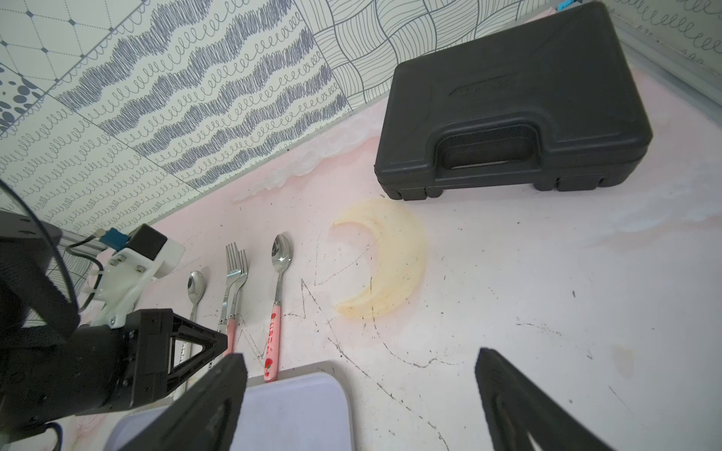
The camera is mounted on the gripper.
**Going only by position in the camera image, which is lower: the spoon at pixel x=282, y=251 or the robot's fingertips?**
The robot's fingertips

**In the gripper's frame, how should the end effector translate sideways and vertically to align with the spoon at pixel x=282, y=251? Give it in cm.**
11.4 cm left, 11.5 cm down

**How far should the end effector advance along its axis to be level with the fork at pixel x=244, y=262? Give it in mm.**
278 mm

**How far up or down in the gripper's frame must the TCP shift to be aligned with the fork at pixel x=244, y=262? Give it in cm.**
15.1 cm down

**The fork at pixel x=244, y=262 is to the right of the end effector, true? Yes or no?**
No

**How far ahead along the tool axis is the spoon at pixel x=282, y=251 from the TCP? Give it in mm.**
252 mm

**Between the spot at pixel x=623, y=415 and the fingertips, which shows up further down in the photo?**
The spot at pixel x=623, y=415

